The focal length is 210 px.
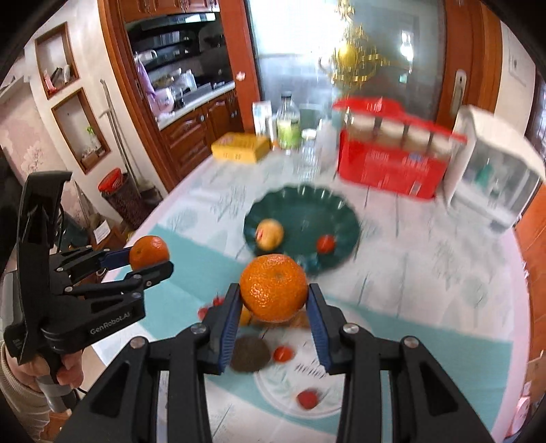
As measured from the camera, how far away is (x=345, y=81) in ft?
1.582

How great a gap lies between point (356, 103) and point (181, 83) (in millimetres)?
1558

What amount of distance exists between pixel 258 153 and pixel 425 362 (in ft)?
2.142

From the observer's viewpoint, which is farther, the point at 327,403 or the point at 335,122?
the point at 335,122

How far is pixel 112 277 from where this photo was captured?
420mm

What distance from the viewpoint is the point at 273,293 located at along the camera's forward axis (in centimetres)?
10.5

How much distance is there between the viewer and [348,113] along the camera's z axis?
382 millimetres

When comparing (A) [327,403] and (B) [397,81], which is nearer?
(A) [327,403]

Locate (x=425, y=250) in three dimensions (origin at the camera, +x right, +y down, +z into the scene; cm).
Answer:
(33.9, 3.5, 37.5)

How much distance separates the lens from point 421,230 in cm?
40.7

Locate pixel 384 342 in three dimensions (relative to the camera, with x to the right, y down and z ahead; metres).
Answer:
(0.047, 0.046, 0.072)

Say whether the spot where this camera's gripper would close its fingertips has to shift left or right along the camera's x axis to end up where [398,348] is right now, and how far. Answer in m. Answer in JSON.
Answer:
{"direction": "right", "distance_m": 0.052}

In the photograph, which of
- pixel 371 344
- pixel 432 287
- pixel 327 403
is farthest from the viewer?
pixel 432 287

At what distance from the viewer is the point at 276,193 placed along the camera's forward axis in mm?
496

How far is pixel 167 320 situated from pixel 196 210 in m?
0.293

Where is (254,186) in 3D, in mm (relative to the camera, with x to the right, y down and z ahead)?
(-53, -131, 558)

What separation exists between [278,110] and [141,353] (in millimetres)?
667

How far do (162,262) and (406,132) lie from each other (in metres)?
0.500

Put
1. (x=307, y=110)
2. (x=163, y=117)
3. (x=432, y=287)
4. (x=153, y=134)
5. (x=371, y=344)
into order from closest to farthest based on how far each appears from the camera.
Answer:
(x=371, y=344), (x=432, y=287), (x=307, y=110), (x=153, y=134), (x=163, y=117)

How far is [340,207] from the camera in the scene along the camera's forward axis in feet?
1.483

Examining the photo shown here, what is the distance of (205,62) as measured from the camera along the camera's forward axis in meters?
1.539

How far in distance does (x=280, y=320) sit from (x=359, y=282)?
296mm

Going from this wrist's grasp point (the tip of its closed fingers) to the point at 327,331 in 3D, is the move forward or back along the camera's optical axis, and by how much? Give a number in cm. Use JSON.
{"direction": "back", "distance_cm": 5.1}

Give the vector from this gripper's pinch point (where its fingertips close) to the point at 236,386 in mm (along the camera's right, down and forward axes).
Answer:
(-61, 209, 138)

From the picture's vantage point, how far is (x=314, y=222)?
44.9 cm

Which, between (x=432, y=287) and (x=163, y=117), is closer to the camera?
(x=432, y=287)

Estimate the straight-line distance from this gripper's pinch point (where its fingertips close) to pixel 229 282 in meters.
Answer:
0.279
